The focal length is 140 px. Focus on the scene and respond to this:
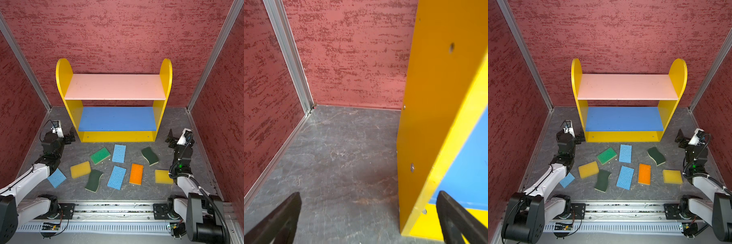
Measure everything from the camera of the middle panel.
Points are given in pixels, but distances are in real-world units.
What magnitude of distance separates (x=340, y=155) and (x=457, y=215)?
1.031 feet

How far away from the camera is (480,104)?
7.0 cm

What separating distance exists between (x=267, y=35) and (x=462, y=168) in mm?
513

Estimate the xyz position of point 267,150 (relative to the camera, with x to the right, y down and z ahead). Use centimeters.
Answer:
(-28.5, 7.7, 40.1)

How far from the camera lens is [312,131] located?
43.3 centimetres

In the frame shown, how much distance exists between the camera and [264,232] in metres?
0.065

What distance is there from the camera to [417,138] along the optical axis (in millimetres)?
163

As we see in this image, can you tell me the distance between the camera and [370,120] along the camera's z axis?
0.461 meters

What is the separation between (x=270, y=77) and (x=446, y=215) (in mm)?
478

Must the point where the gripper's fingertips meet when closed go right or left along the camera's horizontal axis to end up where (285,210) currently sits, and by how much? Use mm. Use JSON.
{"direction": "left", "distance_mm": 47}

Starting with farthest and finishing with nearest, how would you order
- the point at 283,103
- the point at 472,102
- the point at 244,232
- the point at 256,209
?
the point at 283,103 → the point at 256,209 → the point at 244,232 → the point at 472,102

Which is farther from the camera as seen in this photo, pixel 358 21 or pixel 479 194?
pixel 358 21

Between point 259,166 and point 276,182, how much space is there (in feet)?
0.361

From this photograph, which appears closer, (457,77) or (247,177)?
(457,77)

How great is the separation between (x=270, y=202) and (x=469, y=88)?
37.1 centimetres

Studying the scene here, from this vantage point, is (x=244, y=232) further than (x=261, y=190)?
No

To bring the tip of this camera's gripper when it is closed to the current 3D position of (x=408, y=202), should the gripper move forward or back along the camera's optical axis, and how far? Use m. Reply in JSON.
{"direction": "forward", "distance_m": 0.096}

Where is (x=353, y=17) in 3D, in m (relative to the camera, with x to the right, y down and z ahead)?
(-0.035, -0.264, 0.369)

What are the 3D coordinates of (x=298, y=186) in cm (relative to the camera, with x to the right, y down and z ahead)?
(-14.9, 13.3, 30.9)

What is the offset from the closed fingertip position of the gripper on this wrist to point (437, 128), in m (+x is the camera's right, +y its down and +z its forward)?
(0.054, -0.046, 0.010)

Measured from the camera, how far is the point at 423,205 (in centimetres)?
15.3

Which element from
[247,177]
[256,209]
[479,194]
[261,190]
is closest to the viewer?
[479,194]

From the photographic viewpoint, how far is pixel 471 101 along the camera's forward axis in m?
0.070

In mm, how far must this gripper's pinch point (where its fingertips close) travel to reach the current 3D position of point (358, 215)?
205

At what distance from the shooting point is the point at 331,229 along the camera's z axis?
0.816ft

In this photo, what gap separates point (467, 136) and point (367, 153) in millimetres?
295

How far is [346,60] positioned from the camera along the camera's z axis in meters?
0.444
